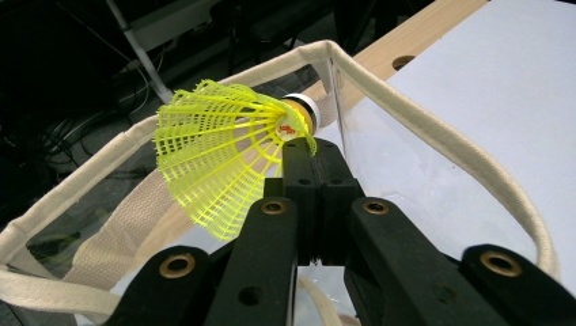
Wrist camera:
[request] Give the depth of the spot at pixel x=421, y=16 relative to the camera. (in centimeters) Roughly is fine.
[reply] It's about 55 cm away.
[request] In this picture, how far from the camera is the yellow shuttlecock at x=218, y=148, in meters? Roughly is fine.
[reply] I'd estimate 0.16 m.
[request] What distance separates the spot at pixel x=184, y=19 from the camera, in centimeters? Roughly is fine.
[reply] About 140 cm.
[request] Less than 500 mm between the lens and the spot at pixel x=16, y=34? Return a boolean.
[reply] False
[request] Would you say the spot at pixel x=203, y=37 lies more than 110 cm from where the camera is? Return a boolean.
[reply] True
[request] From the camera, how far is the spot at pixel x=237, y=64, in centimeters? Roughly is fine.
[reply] It's 142 cm away.
